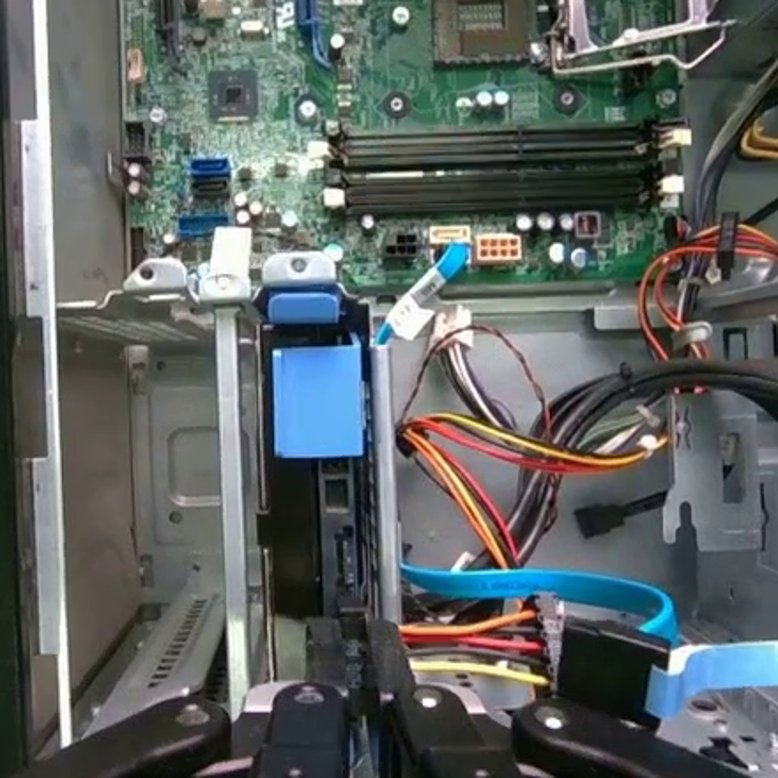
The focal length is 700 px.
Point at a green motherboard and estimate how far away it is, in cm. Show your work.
Pixel: (370, 76)
Edge pixels: (126, 120), (674, 120)
Span in the image = 674 - 126 = 548 px
Real span: about 23.9 cm
Depth = focal length * real span / span in the image = 700 * 23.9 / 548 = 30.5 cm
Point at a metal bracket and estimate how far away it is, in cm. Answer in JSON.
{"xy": [575, 41], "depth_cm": 30.3}
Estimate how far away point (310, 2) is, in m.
0.307
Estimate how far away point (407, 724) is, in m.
0.103
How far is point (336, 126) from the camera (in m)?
0.293
